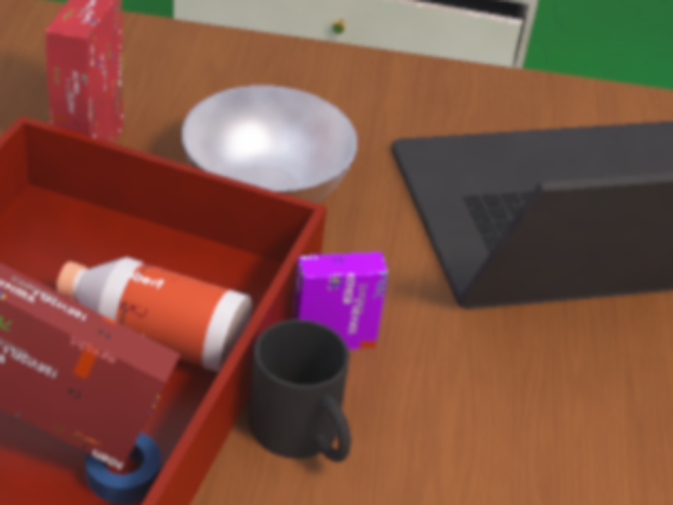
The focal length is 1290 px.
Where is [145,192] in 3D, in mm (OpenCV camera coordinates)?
(-174, -55, 1165)

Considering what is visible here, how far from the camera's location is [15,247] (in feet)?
3.746

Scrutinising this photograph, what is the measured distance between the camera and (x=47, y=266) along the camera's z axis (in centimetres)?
112.7

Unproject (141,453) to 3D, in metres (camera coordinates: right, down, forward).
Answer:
(-0.148, 0.151, 0.965)

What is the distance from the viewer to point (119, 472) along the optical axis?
38.06 inches

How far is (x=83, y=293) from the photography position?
1.047 m

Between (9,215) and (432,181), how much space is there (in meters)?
0.404

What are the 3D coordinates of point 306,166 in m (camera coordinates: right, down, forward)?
(-0.030, -0.084, 1.261)

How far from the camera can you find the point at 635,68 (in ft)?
9.328

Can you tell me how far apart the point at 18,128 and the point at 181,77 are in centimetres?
26.1

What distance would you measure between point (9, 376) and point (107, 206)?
31.2 cm

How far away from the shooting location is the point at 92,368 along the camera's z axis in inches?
35.35

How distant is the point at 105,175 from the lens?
1.169 metres

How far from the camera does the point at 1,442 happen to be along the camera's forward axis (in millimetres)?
976

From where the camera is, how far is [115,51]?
1.216m
